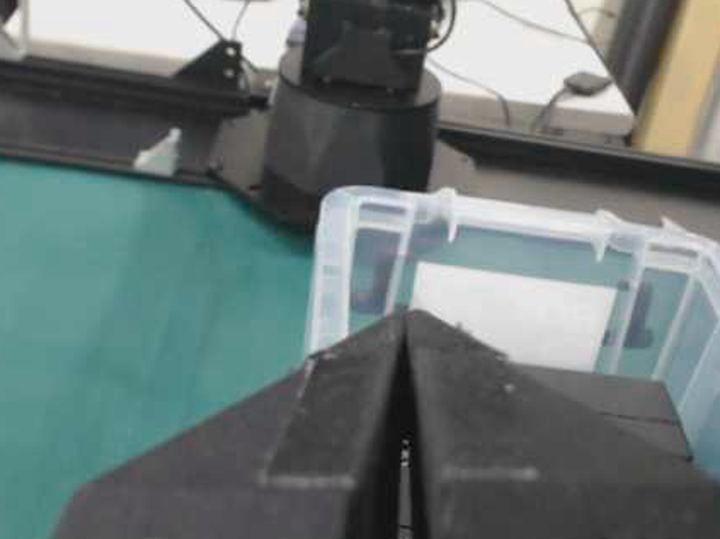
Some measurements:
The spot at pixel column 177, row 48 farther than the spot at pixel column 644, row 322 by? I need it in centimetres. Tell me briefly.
by 57.4 centimeters

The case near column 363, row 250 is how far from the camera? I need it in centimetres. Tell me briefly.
Somewhere near 50.4 centimeters.

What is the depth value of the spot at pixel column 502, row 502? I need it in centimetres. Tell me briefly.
About 8.7 centimeters from the camera.

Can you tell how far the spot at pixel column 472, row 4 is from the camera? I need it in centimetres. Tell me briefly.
130.8 centimeters from the camera.

